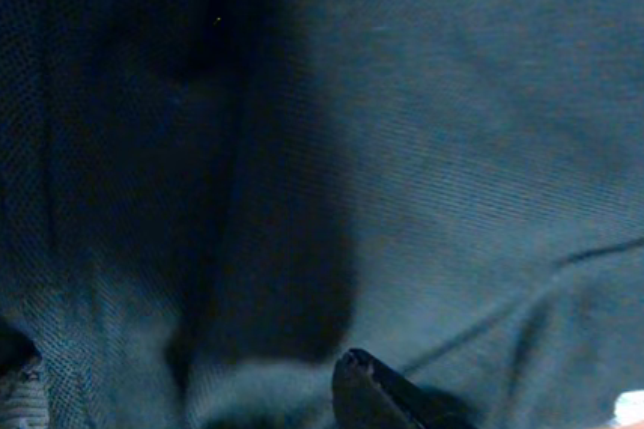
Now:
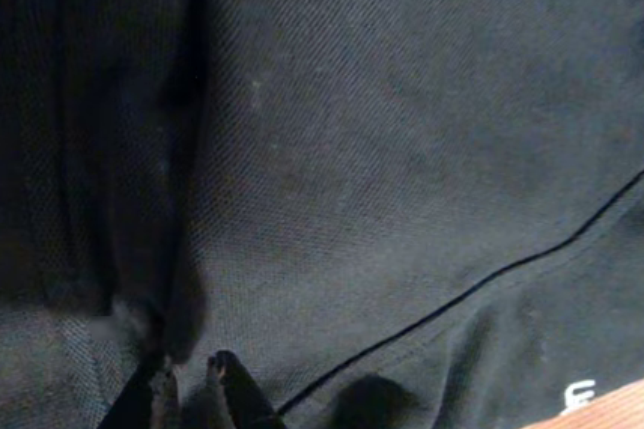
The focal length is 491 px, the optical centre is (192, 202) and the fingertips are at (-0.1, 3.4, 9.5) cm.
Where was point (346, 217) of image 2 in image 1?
[403, 201]
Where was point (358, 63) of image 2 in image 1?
[424, 23]
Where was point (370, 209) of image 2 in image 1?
[430, 194]
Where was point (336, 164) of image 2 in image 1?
[394, 140]
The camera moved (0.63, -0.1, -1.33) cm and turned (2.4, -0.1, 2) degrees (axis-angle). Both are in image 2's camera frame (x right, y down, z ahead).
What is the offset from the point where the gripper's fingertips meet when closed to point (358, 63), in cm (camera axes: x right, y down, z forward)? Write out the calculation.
Match in image 1: (424, 23)
Lens distortion: small
With the camera's turn undone = (424, 23) rotated by (-2.4, 0.1, -2) degrees = (416, 38)
Shift in x = 416 − 358 = 58 px
Pixels from centre = 416 − 192 = 224 px
Depth = (focal length × move right − pixels from centre × move ahead) / shift = (491 × 0.63 − 224 × (-1.33)) / 58 = (309.33 − (-297.92)) / 58 = 607.25 / 58 = 10.5 cm
Right of the camera = (x − centre x) × depth / focal length = (358 − 192) × 10.5 / 491 = 3.5 cm
Down from the camera = (y − centre y) × depth / focal length = (63 − 202) × 10.5 / 491 = -3.0 cm
From the fingertips = (right, down, depth) − fingertips = (3.5, -3.0, 10.5) − (-0.1, 3.4, 9.5) = (3.6, -6.4, 1.0) cm
Is that point where the fingertips would close? no
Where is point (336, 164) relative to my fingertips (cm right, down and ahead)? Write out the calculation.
Match in image 1: (394, 140)
Lens distortion: small
With the camera's turn undone = (394, 140) rotated by (-2.4, 0.1, -2) degrees = (392, 154)
Shift in x = 392 − 336 = 56 px
Pixels from centre = 392 − 192 = 200 px
Depth = (focal length × move right − pixels from centre × move ahead) / shift = (491 × 0.63 − 200 × (-1.33)) / 56 = (309.33 − (-266)) / 56 = 575.33 / 56 = 10.3 cm
Right of the camera = (x − centre x) × depth / focal length = (336 − 192) × 10.3 / 491 = 3.0 cm
Down from the camera = (y − centre y) × depth / focal length = (164 − 202) × 10.3 / 491 = -0.8 cm
From the fingertips = (right, down, depth) − fingertips = (3.0, -0.8, 10.3) − (-0.1, 3.4, 9.5) = (3.1, -4.2, 0.8) cm
Is that point where the fingertips would close? no
